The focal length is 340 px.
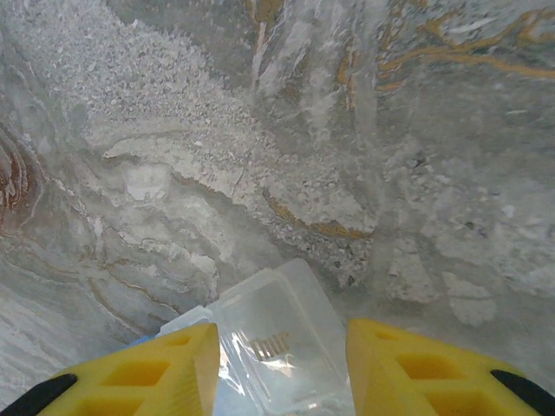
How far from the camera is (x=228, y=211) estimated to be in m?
0.127

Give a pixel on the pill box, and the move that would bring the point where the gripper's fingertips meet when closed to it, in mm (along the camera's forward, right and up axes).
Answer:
(277, 328), offset (29, -1, -8)

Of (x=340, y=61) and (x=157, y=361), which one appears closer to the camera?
(x=157, y=361)

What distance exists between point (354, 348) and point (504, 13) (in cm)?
9.5

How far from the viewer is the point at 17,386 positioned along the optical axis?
0.195m

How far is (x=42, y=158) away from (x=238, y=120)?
0.115 meters

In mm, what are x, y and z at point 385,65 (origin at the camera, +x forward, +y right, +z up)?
(100, 32, 43)

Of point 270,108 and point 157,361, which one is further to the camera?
point 270,108

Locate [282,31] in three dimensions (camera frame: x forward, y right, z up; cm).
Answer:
(11.2, 0.1, 5.9)

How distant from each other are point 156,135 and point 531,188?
0.128 meters

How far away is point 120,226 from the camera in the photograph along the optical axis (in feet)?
0.494

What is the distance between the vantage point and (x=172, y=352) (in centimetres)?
7.3

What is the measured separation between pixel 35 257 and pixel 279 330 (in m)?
0.142

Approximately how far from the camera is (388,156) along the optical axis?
0.335 feet

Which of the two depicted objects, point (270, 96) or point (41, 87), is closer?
point (270, 96)

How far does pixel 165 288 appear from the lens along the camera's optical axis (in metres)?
0.143

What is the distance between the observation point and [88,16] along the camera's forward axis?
0.147 m

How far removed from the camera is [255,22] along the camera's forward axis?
11.6cm
